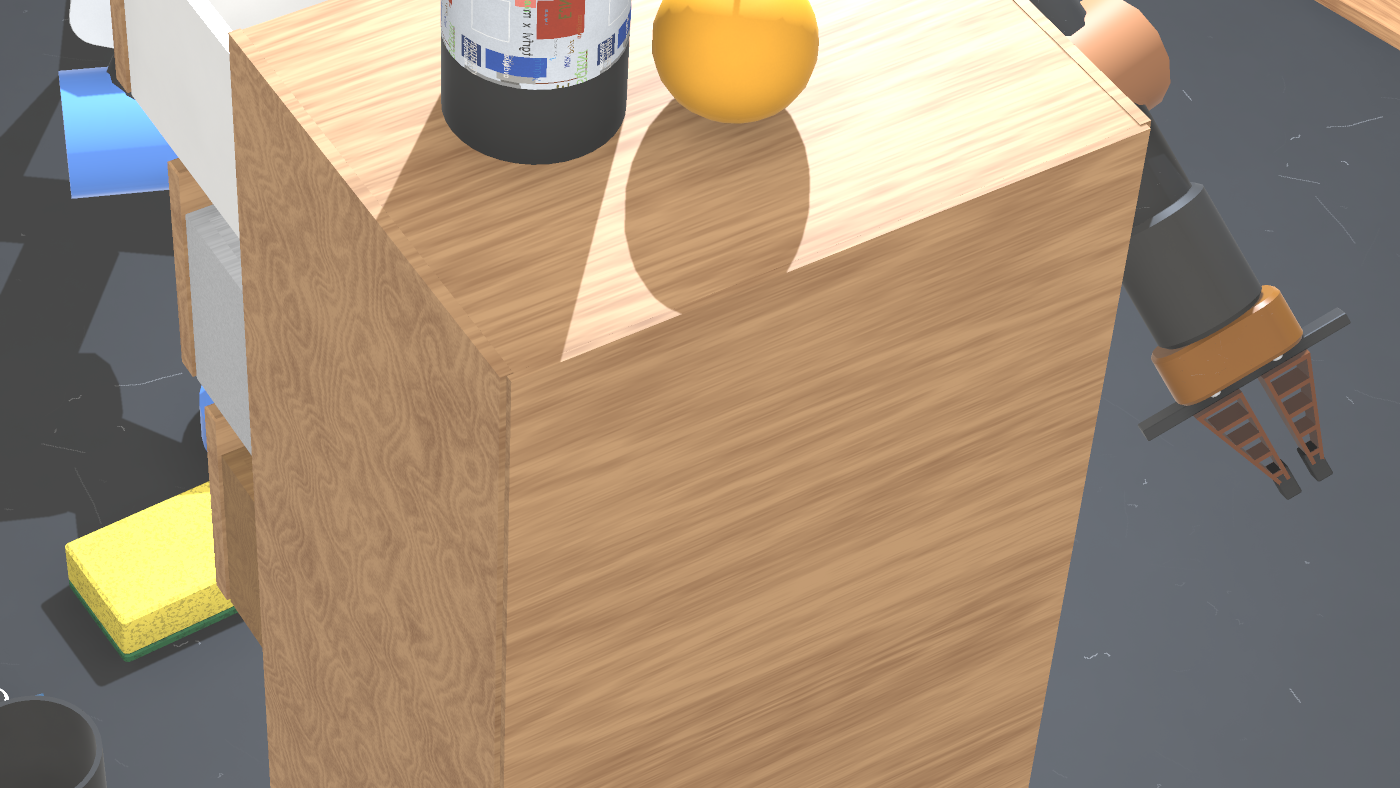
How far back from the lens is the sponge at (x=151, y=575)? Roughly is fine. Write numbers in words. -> Two hundred one centimetres.
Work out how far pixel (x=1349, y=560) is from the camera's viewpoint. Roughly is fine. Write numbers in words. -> Two hundred eleven centimetres.
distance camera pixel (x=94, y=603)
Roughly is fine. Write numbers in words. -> Two hundred one centimetres.
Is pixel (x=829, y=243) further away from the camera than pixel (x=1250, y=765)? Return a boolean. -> False
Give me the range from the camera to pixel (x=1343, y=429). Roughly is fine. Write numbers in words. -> Two hundred eighteen centimetres.
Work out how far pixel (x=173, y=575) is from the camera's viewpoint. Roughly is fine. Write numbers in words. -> Two hundred one centimetres.
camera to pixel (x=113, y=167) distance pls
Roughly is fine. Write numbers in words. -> One hundred ninety-eight centimetres.
